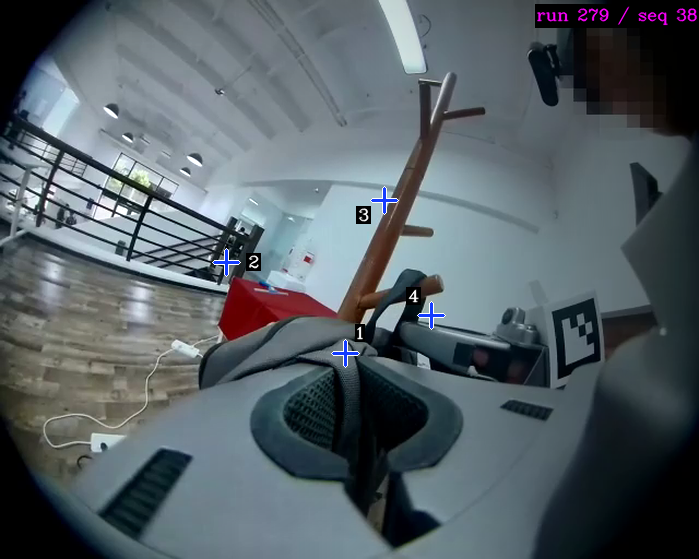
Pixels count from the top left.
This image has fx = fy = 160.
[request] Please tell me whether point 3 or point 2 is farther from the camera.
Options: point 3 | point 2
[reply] point 2
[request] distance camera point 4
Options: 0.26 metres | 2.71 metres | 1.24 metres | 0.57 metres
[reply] 1.24 metres
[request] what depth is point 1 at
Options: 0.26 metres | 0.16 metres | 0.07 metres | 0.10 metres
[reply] 0.10 metres
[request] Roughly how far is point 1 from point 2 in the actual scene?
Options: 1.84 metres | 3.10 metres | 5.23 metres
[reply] 3.10 metres
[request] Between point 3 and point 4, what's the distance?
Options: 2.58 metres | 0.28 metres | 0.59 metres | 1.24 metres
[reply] 1.24 metres
